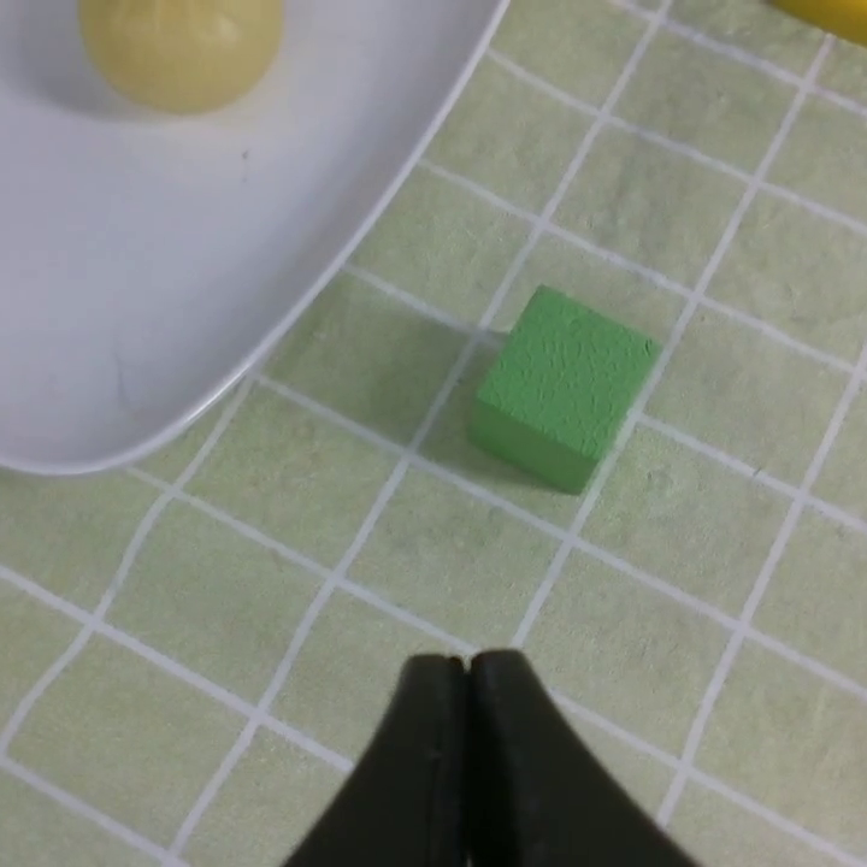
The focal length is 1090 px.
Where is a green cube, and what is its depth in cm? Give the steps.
Position in the image: (564, 385)
Edges: (519, 469), (598, 312)
Span in the image = √((598 - 519)² + (469 - 312)²) = 176 px
True span ≈ 4.6 cm
Depth = focal length × true span / span in the image = 1090 × 4.6 / 176 = 28.5 cm
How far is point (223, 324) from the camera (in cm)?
29.4
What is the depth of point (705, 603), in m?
0.28
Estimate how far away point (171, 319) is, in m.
0.30
